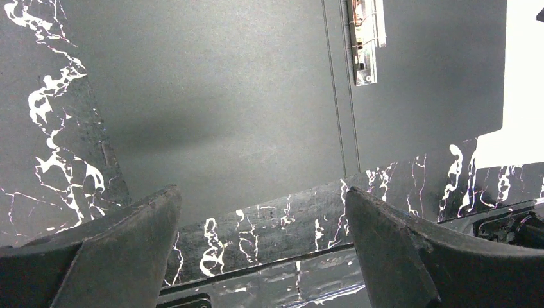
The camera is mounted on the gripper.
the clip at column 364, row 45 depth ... 0.304 metres
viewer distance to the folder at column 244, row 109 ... 0.284 metres
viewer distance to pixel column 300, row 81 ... 0.293 metres
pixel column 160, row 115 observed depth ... 0.263 metres
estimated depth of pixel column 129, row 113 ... 0.255 metres
